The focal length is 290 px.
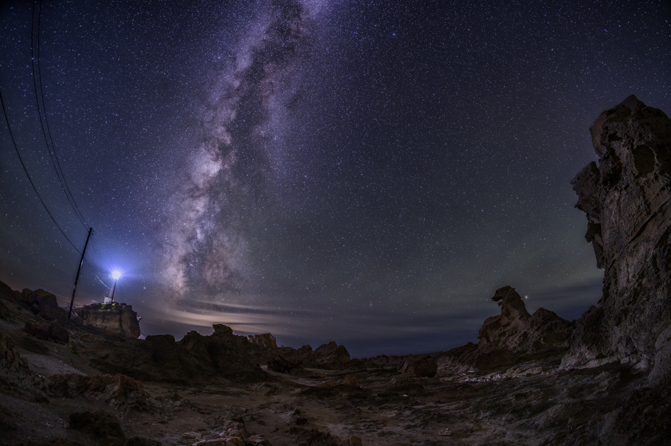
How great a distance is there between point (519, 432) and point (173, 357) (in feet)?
69.2

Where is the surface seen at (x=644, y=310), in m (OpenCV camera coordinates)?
(9.41, 2.65, 8.81)

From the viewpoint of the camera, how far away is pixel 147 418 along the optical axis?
9.12 metres

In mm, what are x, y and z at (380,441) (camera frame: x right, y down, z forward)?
(1510, 7342, 9734)

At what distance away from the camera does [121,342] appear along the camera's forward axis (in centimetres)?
2073

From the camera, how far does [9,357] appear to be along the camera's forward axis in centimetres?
612

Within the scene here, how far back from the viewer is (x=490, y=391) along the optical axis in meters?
12.6

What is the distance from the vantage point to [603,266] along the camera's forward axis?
15.0 metres

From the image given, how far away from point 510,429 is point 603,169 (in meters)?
10.8

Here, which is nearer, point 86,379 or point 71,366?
point 86,379

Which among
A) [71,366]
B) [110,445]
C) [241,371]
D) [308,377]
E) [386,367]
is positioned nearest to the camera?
[110,445]

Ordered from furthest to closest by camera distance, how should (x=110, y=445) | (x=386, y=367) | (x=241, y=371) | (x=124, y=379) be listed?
1. (x=386, y=367)
2. (x=241, y=371)
3. (x=124, y=379)
4. (x=110, y=445)

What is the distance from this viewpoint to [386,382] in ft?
78.3

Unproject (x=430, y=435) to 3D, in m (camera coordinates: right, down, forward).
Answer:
(3.18, 7.13, 9.72)

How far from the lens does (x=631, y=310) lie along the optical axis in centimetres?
938

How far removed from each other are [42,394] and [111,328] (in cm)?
5321

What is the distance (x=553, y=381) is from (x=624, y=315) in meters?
3.29

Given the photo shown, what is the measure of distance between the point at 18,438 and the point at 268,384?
728 inches

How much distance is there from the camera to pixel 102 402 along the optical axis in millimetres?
8500

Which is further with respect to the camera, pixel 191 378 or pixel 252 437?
pixel 191 378

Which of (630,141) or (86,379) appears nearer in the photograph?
(86,379)

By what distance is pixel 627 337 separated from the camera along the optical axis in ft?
30.7

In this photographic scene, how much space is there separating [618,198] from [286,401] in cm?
1907
